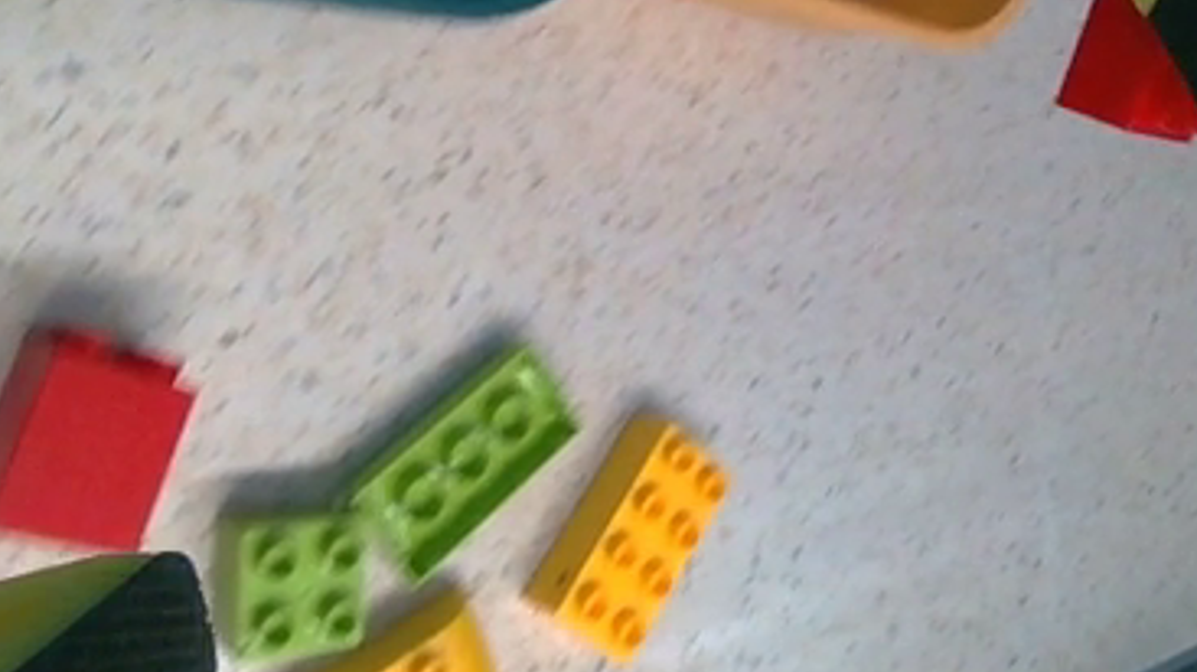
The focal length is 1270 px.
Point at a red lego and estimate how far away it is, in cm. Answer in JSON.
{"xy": [86, 428], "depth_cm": 26.4}
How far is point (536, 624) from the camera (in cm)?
36.7
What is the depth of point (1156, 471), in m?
0.569
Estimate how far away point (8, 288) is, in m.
0.283
